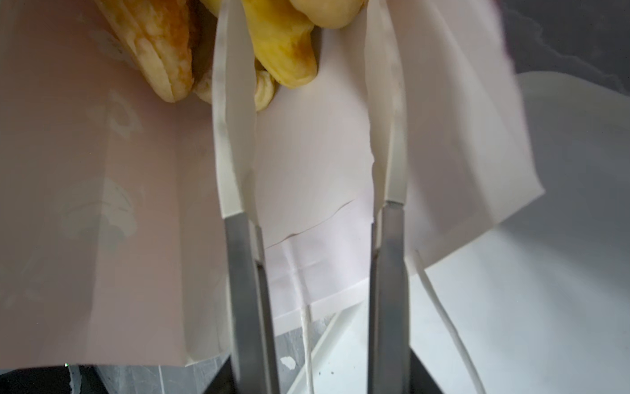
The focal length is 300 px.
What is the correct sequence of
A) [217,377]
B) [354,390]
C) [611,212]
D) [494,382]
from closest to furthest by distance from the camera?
1. [217,377]
2. [611,212]
3. [494,382]
4. [354,390]

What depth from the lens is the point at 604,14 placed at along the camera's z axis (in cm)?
13.5

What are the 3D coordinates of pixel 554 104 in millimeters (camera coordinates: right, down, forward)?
(115, -42, 140)

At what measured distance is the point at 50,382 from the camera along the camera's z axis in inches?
13.81

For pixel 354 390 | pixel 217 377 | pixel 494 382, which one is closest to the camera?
pixel 217 377

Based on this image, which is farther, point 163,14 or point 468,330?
point 468,330

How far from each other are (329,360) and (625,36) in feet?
0.744

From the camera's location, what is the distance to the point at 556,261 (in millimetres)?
141

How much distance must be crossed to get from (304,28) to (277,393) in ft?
0.453

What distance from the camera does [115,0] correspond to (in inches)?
5.23

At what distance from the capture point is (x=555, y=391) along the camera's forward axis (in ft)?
0.463

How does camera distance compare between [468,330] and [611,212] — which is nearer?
[611,212]

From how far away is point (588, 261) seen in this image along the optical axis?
13.5 cm

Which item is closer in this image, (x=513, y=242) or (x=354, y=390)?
(x=513, y=242)

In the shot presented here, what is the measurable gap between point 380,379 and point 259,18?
137 millimetres

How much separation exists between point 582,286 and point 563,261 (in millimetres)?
12

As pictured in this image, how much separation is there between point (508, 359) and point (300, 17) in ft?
0.611

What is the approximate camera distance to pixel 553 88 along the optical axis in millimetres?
138

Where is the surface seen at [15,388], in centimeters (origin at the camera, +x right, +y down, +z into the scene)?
(-31.6, 18.9, 32.7)

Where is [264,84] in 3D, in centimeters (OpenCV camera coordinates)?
(-2.9, -6.2, 17.5)

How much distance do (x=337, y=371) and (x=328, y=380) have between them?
10mm

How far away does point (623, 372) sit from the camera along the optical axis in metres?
0.129

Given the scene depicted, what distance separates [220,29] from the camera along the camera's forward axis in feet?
0.321
